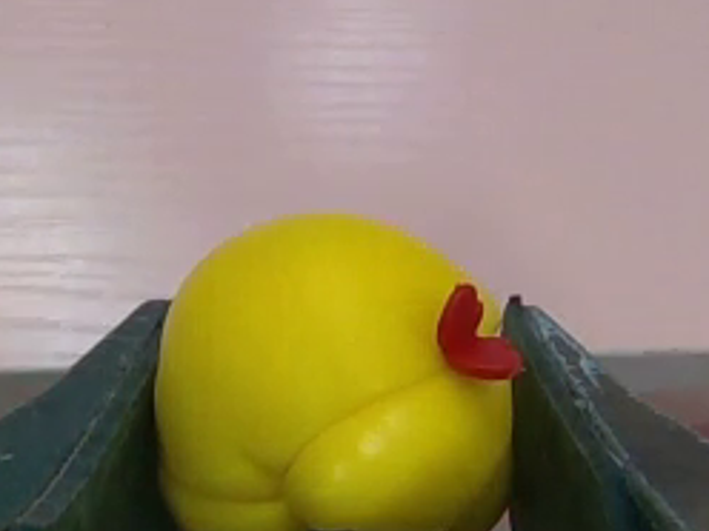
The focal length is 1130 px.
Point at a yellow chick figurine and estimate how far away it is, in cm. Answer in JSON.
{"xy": [338, 369], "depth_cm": 9.4}
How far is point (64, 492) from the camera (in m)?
0.084
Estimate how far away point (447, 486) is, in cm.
9.5
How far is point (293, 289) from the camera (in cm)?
9.9
